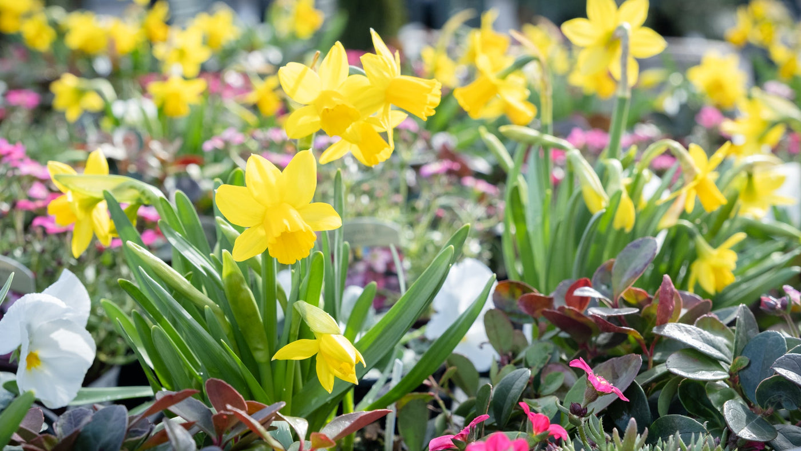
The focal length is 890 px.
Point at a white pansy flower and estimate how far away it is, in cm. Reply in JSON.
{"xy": [458, 304], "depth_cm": 49.9}
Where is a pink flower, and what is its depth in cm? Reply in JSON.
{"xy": [598, 380], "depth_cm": 35.3}
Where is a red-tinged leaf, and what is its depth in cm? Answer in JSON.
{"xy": [352, 423], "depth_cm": 36.1}
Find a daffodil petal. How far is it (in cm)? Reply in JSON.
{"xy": [300, 179], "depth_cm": 35.2}
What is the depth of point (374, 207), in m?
0.667
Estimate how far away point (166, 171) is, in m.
0.674
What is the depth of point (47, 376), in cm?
39.1
